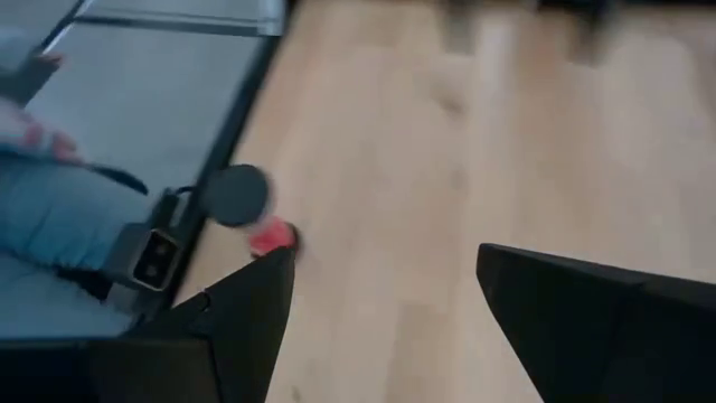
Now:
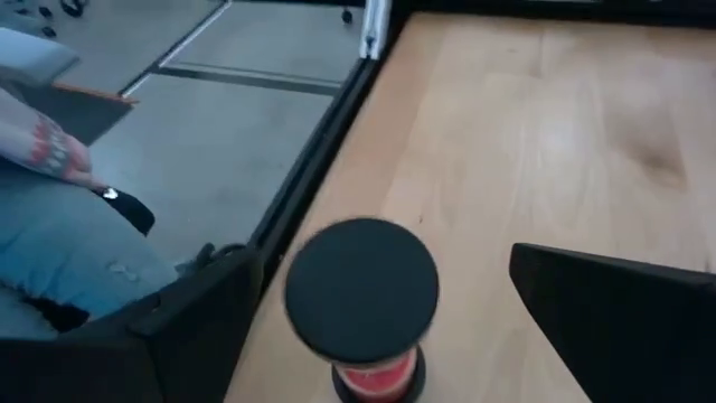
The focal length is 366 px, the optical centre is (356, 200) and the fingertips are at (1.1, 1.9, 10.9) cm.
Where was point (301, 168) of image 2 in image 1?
[231, 114]
